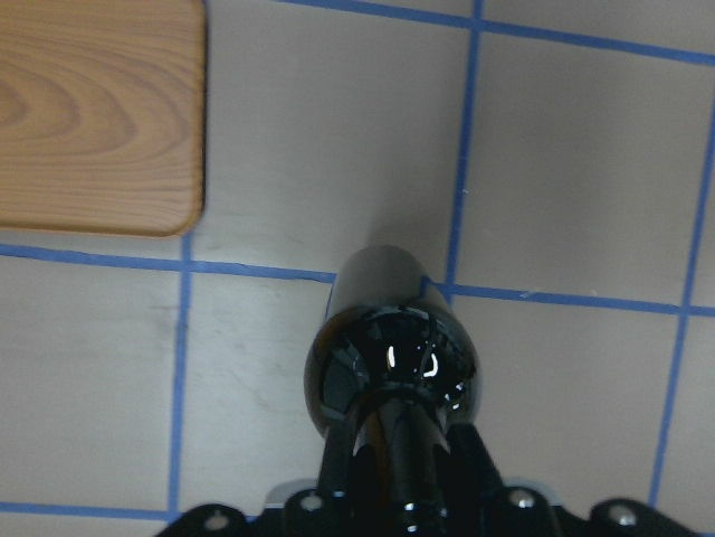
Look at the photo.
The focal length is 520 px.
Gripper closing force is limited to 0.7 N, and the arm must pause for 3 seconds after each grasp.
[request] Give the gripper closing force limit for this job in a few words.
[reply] 0.7 N
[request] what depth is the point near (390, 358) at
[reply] Approximately 194 millimeters
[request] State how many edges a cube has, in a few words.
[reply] Twelve edges
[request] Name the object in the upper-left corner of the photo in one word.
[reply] Tray
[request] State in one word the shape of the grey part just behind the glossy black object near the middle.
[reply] Cylindrical
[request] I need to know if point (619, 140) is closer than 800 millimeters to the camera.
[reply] Yep
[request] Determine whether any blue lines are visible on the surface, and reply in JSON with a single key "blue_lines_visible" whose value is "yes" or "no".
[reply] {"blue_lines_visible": "yes"}
